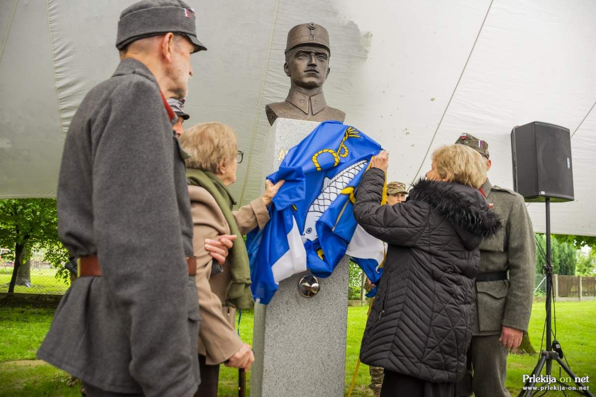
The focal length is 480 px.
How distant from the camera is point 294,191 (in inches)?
100

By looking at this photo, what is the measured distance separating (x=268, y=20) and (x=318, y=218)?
2930 mm

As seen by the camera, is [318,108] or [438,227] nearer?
[438,227]

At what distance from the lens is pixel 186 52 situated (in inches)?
51.9

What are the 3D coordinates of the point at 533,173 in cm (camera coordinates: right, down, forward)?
(217, -23, 447)

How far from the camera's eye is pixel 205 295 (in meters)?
1.58

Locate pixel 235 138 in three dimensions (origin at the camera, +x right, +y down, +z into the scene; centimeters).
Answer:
(-26, -24, 198)

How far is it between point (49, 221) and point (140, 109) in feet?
36.3

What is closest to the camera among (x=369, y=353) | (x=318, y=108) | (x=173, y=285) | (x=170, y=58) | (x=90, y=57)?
(x=173, y=285)

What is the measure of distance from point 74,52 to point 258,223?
3557 millimetres

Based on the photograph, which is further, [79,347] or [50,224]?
[50,224]

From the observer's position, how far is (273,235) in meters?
2.58

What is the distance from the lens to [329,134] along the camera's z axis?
111 inches

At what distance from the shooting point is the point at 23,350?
6586 millimetres

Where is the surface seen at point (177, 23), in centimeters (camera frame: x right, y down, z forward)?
(-32, -46, 128)

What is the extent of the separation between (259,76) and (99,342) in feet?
14.7

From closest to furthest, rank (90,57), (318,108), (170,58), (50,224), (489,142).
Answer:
1. (170,58)
2. (318,108)
3. (90,57)
4. (489,142)
5. (50,224)

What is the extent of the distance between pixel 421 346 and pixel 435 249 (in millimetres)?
428

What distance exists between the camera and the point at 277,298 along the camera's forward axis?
8.81ft

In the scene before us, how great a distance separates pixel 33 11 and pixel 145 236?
4806mm

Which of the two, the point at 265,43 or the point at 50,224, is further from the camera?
the point at 50,224

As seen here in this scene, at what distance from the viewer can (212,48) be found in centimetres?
502

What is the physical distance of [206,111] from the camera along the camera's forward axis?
5.41m
